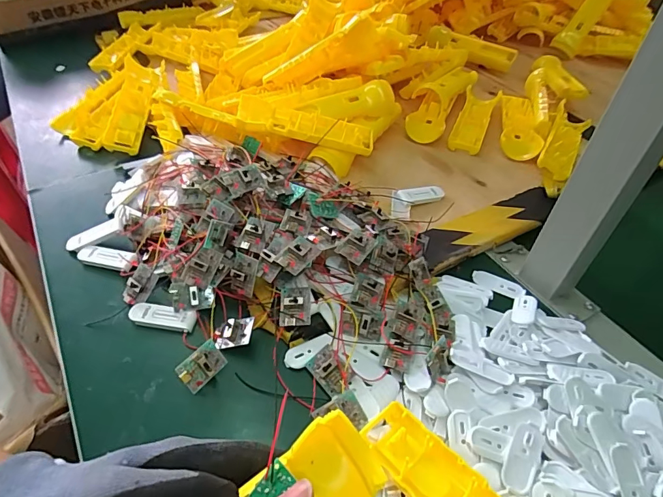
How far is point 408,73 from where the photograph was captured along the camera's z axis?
67.3 centimetres

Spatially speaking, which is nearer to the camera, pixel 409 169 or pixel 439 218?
pixel 439 218

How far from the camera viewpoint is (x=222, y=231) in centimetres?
39.3

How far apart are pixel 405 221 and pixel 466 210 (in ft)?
0.258

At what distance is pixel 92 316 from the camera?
38.5 centimetres

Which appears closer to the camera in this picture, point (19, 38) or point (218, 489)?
point (218, 489)

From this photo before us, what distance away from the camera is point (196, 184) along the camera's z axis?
16.84 inches

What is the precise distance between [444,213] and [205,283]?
0.258 meters

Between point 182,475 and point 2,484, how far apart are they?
10.2cm

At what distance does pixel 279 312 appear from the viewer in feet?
1.196

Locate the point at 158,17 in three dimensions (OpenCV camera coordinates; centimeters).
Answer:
(-33.1, -44.3, 83.3)

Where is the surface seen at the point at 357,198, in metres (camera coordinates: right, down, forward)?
(0.027, -0.051, 0.440)

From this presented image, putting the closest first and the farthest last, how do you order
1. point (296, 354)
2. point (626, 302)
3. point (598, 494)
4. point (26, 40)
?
1. point (598, 494)
2. point (296, 354)
3. point (626, 302)
4. point (26, 40)

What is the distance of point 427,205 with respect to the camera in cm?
48.3

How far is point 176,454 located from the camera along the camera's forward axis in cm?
24.2

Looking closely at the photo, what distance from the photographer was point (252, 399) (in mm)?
348

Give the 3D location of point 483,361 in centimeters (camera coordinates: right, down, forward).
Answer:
(11.9, 8.8, 34.0)

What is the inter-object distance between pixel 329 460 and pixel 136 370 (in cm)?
18.9

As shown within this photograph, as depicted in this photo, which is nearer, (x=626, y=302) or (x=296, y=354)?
(x=296, y=354)

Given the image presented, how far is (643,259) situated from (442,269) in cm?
32.9

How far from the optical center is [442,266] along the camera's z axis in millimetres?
421

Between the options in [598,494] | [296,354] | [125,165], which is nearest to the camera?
[598,494]

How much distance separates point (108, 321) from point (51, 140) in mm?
342
